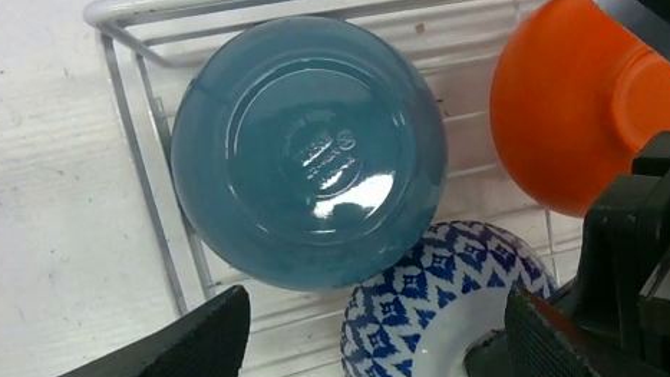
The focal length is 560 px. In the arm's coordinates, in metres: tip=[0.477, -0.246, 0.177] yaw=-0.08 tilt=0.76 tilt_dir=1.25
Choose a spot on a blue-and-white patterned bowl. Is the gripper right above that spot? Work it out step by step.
Blue-and-white patterned bowl: pixel (413, 321)
Where the gripper would land: (336, 274)
Gap right in the image ~ 0.031 m
Gap up in the image ~ -0.020 m
Image right, in the arm's axes = (cos(yaw), sin(yaw)) = (cos(-0.08), sin(-0.08)) = (0.997, -0.080)
Image up, in the arm's axes = (-sin(yaw), cos(yaw)) = (0.080, 0.997)
Move = gap right * image right + gap up * image up = 0.031 * (0.997, -0.080) + (-0.020) * (0.080, 0.997) = (0.029, -0.022) m
Goal = tip + move = (0.477, -0.246) + (0.029, -0.022) = (0.506, -0.268) m
Length of the move = sqrt(0.029**2 + (-0.022)**2) = 0.036 m
Lined up (within 0.02 m)? 0.036 >= 0.02, so no
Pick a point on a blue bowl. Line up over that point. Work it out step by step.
Blue bowl: pixel (309, 152)
Where the gripper would land: (336, 274)
Gap right in the image ~ -0.011 m
Gap up in the image ~ 0.047 m
Image right, in the arm's axes = (cos(yaw), sin(yaw)) = (cos(-0.08), sin(-0.08)) = (0.997, -0.080)
Image up, in the arm's axes = (-sin(yaw), cos(yaw)) = (0.080, 0.997)
Move = gap right * image right + gap up * image up = -0.011 * (0.997, -0.080) + 0.047 * (0.080, 0.997) = (-0.007, 0.048) m
Goal = tip + move = (0.477, -0.246) + (-0.007, 0.048) = (0.470, -0.198) m
Length of the move = sqrt((-0.007)**2 + 0.048**2) = 0.049 m
Lined up before the move (within 0.02 m)? 0.049 >= 0.02, so no
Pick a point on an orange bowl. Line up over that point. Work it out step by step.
Orange bowl: pixel (580, 98)
Where the gripper would land: (336, 274)
Gap right in the image ~ 0.098 m
Gap up in the image ~ 0.071 m
Image right, in the arm's axes = (cos(yaw), sin(yaw)) = (cos(-0.08), sin(-0.08)) = (0.997, -0.080)
Image up, in the arm's axes = (-sin(yaw), cos(yaw)) = (0.080, 0.997)
Move = gap right * image right + gap up * image up = 0.098 * (0.997, -0.080) + 0.071 * (0.080, 0.997) = (0.103, 0.063) m
Goal = tip + move = (0.477, -0.246) + (0.103, 0.063) = (0.580, -0.183) m
Length of the move = sqrt(0.103**2 + 0.063**2) = 0.121 m
Lined up before the move (within 0.02 m)? 0.121 >= 0.02, so no
